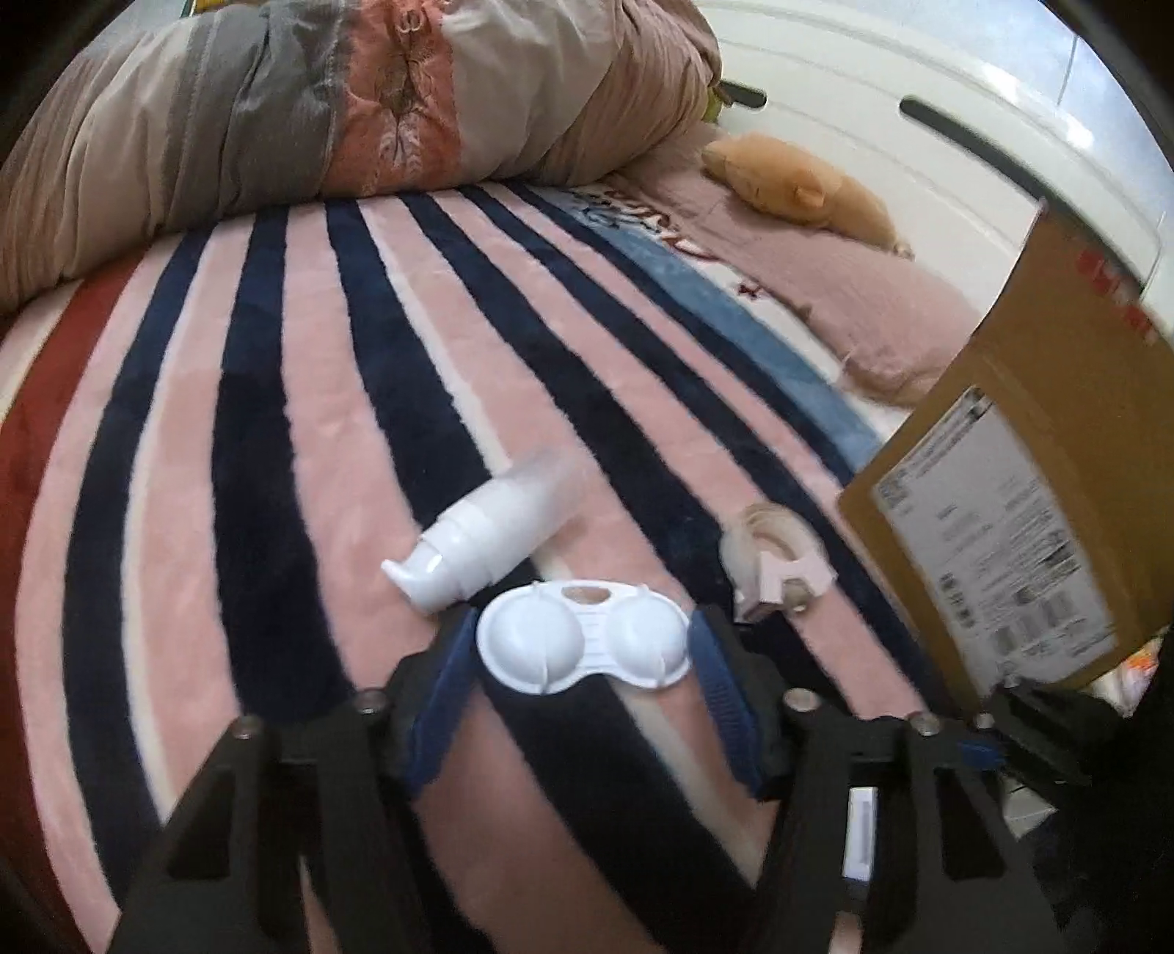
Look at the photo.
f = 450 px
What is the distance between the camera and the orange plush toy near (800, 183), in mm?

327mm

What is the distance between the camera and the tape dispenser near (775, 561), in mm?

142mm

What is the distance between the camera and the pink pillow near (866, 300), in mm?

302mm

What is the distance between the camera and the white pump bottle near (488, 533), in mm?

115mm

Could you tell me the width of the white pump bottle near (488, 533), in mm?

24mm

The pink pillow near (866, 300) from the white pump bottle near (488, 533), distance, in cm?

36.7cm

